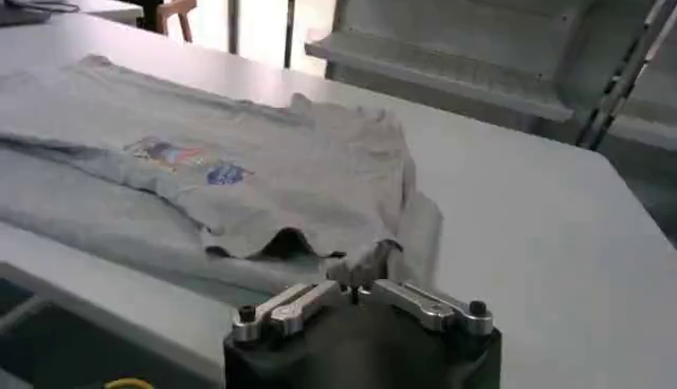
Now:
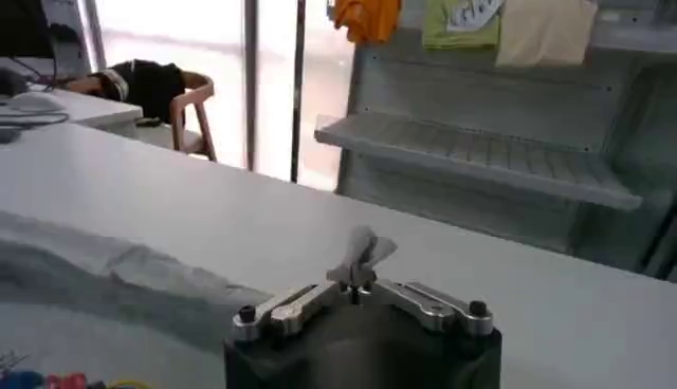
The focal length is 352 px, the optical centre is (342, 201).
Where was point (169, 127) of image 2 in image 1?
hidden
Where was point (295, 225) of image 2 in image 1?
[309, 95]
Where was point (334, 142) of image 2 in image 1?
[322, 55]
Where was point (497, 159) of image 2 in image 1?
[464, 76]
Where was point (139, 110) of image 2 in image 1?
[140, 9]
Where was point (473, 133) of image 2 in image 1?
[446, 55]
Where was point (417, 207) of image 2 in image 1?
hidden
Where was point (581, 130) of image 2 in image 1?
[537, 57]
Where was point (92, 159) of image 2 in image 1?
[125, 42]
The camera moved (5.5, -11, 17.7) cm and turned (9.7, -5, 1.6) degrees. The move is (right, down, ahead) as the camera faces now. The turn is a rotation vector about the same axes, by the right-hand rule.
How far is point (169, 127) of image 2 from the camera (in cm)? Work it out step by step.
Match in image 1: hidden, so can't triangulate
Depth ≈ 185.1 cm
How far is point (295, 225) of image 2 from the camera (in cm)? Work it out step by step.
Match in image 1: (309, 95)
Lens distortion: small
Without the rotation = (309, 95) rotated by (-9.7, 5, -1.6) degrees = (338, 158)
Disparity in y = 158 - 225 = -67 px
Pixels from centre = 158 - 201 = -43 px
Depth = (focal length * move down - pixels from centre * move ahead) / disparity = (352 * (-11) - (-43) * 17.7) / (-67) = (-3872 - (-761.1)) / (-67) = -3110.9 / (-67) = 46.4 cm
